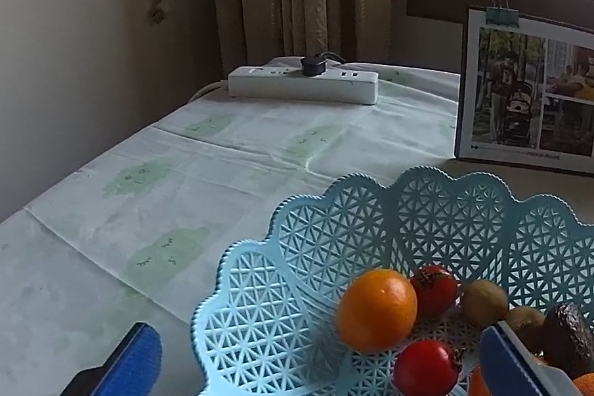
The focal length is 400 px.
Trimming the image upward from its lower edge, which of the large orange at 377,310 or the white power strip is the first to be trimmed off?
The large orange.
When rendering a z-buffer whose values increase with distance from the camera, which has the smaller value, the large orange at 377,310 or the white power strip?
The large orange.
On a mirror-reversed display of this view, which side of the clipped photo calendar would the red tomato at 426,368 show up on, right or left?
Right.
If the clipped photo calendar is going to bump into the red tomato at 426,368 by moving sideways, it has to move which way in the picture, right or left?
Left.
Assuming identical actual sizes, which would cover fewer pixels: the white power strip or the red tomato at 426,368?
The white power strip.
